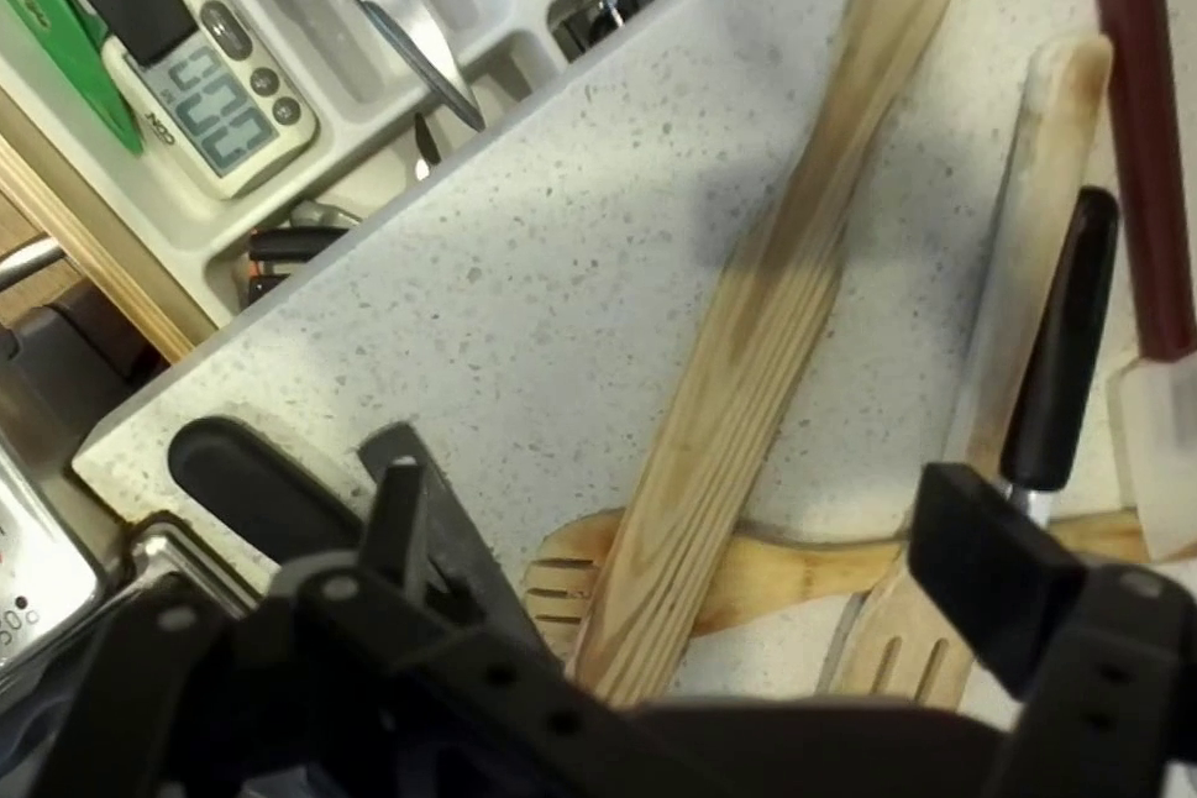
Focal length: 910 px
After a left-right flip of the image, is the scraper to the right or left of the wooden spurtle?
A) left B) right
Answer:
A)
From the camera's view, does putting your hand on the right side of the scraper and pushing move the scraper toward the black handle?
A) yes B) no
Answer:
A)
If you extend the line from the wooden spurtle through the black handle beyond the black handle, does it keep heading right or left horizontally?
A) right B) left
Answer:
B)
